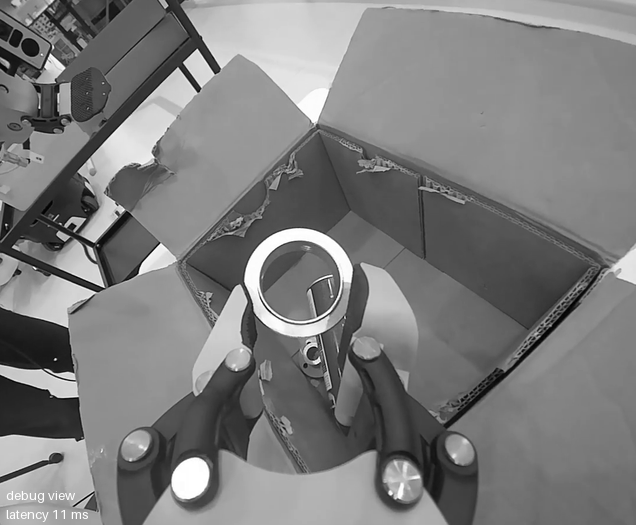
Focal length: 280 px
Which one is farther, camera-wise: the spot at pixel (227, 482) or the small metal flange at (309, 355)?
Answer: the small metal flange at (309, 355)
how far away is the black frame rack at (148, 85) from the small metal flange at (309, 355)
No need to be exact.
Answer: approximately 74 centimeters
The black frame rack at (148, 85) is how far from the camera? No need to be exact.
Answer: approximately 67 centimeters
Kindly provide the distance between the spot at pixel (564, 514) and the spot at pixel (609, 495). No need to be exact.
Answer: approximately 2 centimeters
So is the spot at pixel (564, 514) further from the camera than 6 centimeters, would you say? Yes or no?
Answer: yes
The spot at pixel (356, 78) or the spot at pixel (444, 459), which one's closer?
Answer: the spot at pixel (444, 459)
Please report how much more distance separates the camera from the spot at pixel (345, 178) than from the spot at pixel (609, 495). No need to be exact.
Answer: approximately 28 centimeters
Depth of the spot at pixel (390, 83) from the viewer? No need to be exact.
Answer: approximately 28 centimeters
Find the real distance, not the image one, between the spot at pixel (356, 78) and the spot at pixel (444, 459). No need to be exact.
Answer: approximately 34 centimeters
